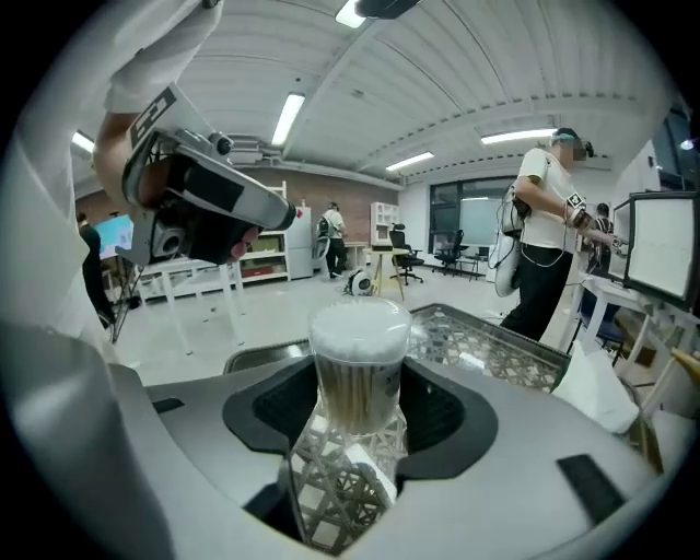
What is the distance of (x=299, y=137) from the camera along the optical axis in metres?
2.446

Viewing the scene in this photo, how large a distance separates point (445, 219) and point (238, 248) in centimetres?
517.7

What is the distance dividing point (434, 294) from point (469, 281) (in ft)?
4.676

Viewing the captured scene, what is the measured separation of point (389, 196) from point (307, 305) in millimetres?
4476

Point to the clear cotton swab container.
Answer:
[356,366]

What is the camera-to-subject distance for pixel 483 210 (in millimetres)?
3353

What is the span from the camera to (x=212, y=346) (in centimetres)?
117.6

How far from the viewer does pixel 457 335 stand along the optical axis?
14.22 inches

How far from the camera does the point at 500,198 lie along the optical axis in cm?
296.1

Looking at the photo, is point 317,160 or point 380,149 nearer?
point 380,149

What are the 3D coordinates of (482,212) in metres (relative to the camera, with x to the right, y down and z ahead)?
(3.127, -1.650, 3.391)

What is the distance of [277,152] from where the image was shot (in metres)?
2.695

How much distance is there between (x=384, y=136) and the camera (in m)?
2.551

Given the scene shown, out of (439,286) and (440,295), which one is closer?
(440,295)

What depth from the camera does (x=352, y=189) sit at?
13.989 ft

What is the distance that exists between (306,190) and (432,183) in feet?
11.468

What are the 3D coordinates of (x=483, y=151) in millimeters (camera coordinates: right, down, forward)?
(2684, -2707, 2464)

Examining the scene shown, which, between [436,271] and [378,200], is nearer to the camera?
[436,271]
